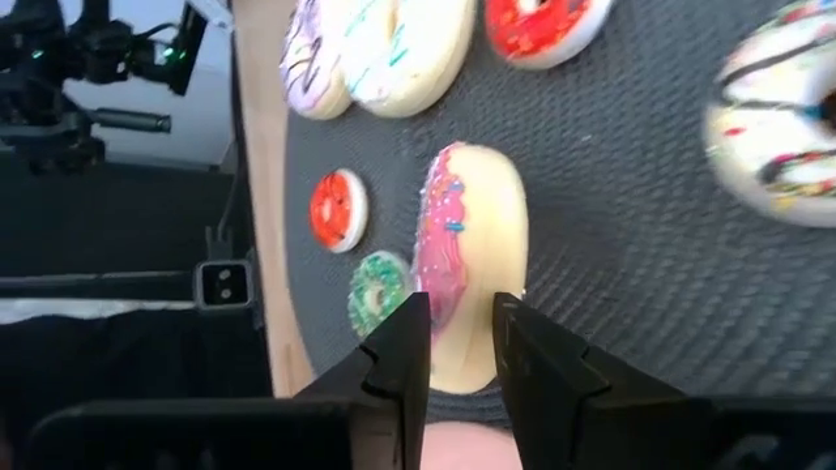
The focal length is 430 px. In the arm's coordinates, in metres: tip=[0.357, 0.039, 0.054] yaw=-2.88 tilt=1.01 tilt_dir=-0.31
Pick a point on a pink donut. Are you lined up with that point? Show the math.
Pink donut: at (472, 261)
Spot straight below the gripper: (469, 310)
Gap right in the picture ≈ 0.007 m
Gap up in the picture ≈ 0.012 m
Picture right, in the arm's axes = (cos(yaw), sin(yaw)) = (cos(-2.88), sin(-2.88)) = (-0.966, -0.259)
Picture up, in the arm's axes = (-sin(yaw), cos(yaw)) = (0.259, -0.966)
Move = gap right × picture right + gap up × picture up = 0.007 × (-0.966, -0.259) + 0.012 × (0.259, -0.966) = (-0.004, -0.013) m
Goal = tip + move = (0.357, 0.039) + (-0.004, -0.013) = (0.353, 0.026) m
Length of the move = √((-0.004)² + (-0.013)²) = 0.014 m
Lined up (within 0.02 m)? 0.014 < 0.02, so yes
